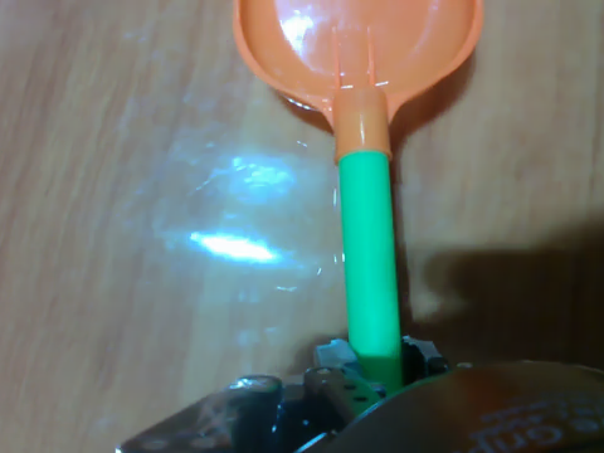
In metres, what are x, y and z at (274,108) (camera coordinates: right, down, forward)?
(-0.014, -0.061, 0.294)

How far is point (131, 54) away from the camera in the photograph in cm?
29.8

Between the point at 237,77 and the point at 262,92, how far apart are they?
0.61 inches

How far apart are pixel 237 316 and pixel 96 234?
0.086m

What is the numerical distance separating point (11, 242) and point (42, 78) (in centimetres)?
8.9

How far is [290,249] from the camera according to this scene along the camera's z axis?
29.1 cm

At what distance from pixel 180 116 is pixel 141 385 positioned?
142 mm

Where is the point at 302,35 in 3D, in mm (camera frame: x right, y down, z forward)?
(0, -74, 221)

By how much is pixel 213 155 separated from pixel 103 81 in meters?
0.071

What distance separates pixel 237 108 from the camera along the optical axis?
0.294 m

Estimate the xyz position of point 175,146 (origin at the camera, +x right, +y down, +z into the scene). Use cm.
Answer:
(-6.6, -4.2, 29.5)

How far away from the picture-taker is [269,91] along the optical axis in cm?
29.4

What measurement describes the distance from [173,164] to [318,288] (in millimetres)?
100

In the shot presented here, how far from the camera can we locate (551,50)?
0.944 ft

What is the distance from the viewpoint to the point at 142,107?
297 mm

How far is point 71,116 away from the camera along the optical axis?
0.299 m

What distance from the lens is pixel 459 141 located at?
0.289 m

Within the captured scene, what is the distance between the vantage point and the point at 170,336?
293mm
